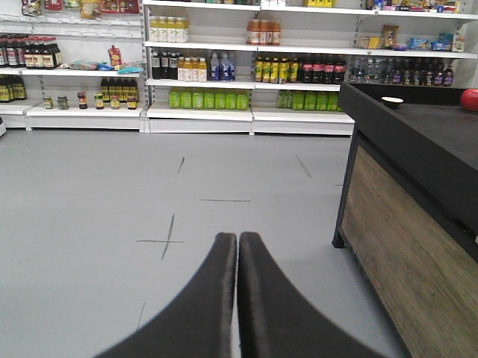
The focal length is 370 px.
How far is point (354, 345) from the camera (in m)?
0.063
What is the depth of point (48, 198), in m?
2.082
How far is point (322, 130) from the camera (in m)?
3.214
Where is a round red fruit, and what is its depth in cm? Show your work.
Location: (470, 99)
Edge pixels: (469, 88), (469, 111)
Span in the image = 111 - 88 = 23 px
Actual span ≈ 9.2 cm
Depth = focal length × actual span / span in the image = 370 × 9.2 / 23 = 148.0 cm
